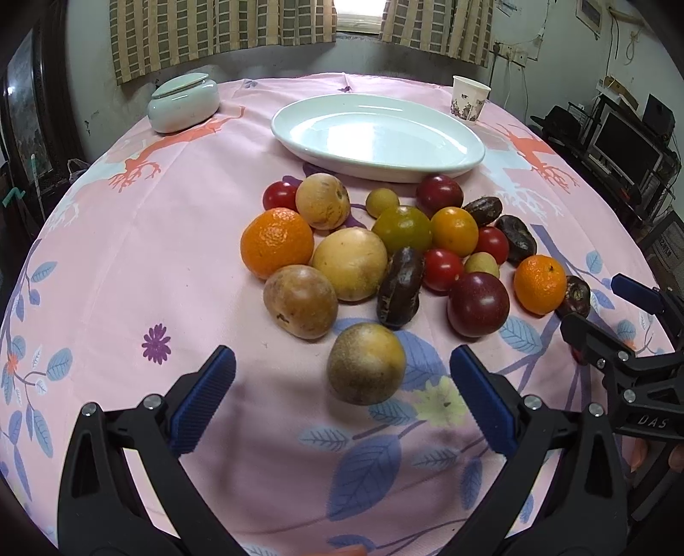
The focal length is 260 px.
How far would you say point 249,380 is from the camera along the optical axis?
127mm

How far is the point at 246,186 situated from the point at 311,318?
0.539 feet

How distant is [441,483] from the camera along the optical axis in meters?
0.09

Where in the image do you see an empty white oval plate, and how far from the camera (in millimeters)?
[376,137], 299 millimeters

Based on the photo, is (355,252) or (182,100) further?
(182,100)

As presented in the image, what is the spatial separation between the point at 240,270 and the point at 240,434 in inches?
4.24

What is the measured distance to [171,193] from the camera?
0.729 ft

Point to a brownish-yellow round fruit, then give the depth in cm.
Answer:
(367, 364), 11.1 cm

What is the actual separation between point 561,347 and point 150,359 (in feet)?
0.94

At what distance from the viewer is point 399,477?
9.6 centimetres

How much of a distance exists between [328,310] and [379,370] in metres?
0.04

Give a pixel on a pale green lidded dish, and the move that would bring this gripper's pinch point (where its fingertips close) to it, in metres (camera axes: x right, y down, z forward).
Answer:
(184,103), offset (-0.253, -0.305, 0.171)

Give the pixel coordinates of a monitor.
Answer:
[629, 146]

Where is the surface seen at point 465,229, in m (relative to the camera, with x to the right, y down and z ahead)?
(0.085, -0.028, 0.166)

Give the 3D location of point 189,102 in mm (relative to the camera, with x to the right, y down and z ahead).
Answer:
(-246, -272, 307)

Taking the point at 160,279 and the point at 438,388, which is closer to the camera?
the point at 438,388

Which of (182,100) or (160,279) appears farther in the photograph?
(182,100)

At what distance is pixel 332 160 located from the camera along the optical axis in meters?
0.20

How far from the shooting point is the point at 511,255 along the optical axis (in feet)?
0.59

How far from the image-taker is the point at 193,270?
16.9cm

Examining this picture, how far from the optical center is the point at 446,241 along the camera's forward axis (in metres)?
0.17
